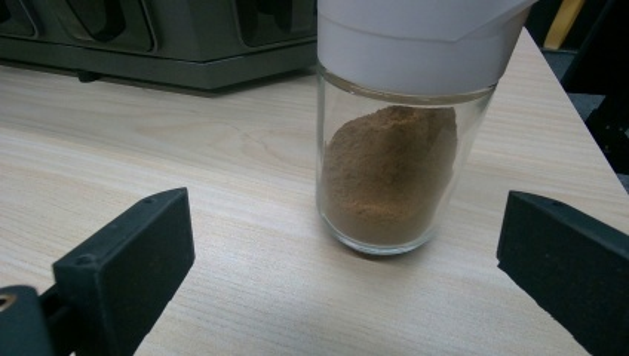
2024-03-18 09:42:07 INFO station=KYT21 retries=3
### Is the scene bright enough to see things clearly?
Yes, the light is even and the main things in view are easy to make out.

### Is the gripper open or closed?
The gripper is open, with its two dark fingers spread well apart.

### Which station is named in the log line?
The station in the log line is KYT21.

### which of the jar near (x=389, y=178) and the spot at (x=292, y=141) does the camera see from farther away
the spot at (x=292, y=141)

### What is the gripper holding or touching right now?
It doesn't appear to be holding anything.

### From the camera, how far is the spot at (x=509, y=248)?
3.4 inches

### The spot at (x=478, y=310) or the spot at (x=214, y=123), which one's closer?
the spot at (x=478, y=310)

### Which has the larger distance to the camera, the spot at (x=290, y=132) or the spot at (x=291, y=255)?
the spot at (x=290, y=132)

